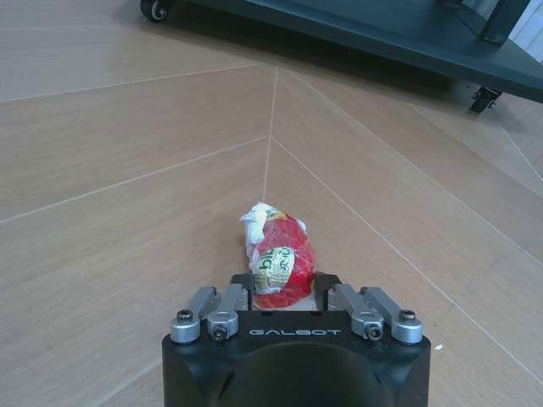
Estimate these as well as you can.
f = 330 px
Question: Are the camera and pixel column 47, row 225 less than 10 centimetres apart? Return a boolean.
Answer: False

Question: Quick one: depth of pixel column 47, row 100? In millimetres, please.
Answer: 323 millimetres.

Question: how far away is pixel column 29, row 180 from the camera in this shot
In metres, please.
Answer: 0.258 metres.

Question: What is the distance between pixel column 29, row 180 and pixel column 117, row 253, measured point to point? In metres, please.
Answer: 0.098 metres.

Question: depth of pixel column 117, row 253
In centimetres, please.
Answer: 23.7 centimetres.

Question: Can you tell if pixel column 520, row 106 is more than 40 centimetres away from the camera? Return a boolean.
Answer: True

